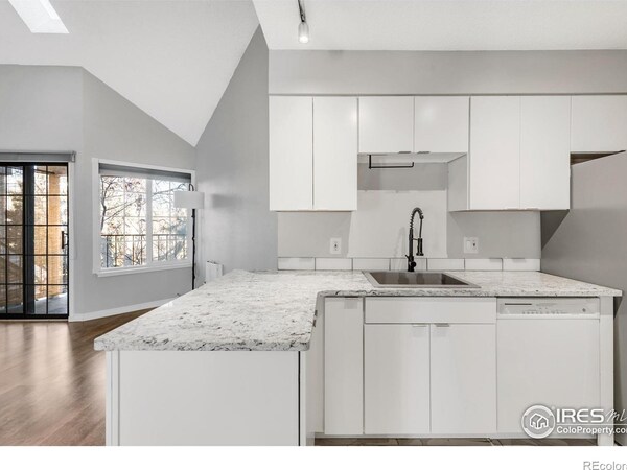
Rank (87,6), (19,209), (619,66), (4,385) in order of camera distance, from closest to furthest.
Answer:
(619,66), (4,385), (87,6), (19,209)

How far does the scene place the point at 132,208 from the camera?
483 centimetres

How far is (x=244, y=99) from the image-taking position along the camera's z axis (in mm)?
4431

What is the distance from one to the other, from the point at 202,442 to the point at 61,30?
4508 millimetres

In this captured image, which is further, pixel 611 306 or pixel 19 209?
pixel 19 209

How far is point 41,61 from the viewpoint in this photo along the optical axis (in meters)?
4.12

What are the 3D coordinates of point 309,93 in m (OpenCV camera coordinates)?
(-0.02, -0.89, 2.24)

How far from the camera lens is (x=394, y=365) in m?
1.87

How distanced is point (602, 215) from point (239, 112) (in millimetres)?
3856

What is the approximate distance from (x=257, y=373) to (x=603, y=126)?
8.29 ft

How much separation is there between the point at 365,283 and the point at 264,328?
1012 mm

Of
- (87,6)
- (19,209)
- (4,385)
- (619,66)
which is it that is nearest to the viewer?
(619,66)

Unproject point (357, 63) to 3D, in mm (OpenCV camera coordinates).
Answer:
(281, -1085, 2258)

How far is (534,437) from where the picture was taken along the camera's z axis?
1.95 metres

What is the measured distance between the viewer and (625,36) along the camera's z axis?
2.11 metres

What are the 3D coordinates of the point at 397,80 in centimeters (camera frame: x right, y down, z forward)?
(53, -97, 224)

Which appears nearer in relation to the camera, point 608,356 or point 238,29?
point 608,356

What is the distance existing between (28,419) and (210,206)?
3111 mm

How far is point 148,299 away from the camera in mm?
4893

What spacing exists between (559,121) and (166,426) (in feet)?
8.54

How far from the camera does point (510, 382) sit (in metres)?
1.88

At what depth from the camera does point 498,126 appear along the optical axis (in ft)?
7.28
